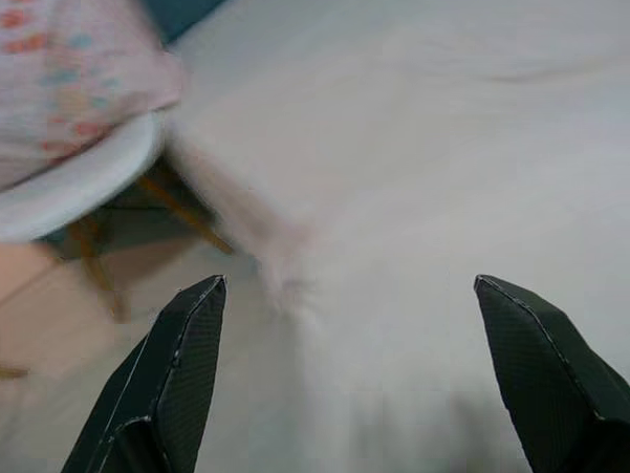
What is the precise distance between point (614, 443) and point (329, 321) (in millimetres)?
291

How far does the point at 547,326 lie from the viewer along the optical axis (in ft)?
0.271

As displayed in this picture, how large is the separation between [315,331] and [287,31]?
80.5cm

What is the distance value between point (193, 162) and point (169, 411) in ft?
2.710

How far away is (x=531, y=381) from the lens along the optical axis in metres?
0.084

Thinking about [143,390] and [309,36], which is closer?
[143,390]

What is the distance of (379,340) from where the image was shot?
1.066 feet

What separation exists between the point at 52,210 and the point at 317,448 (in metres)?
0.773

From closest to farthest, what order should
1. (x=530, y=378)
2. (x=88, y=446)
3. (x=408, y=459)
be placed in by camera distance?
1. (x=88, y=446)
2. (x=530, y=378)
3. (x=408, y=459)

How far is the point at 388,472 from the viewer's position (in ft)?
0.986

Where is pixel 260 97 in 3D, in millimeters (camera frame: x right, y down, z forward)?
(-107, -275, 836)

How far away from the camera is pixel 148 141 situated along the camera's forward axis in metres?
0.871

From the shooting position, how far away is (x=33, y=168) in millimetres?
918

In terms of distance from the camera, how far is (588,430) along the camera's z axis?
0.222 ft

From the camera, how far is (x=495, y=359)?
104 mm

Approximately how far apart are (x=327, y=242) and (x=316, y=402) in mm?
139

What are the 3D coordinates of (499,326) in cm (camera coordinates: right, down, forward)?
(4.4, 2.1, 10.2)

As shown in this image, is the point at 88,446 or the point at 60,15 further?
the point at 60,15

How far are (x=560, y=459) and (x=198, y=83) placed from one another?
100.2 cm

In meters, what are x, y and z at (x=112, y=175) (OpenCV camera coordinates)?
(-0.405, -0.122, 0.850)

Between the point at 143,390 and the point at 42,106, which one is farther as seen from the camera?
the point at 42,106

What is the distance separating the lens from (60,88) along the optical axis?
2.797 ft

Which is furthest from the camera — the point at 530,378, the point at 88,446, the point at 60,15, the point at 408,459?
the point at 60,15
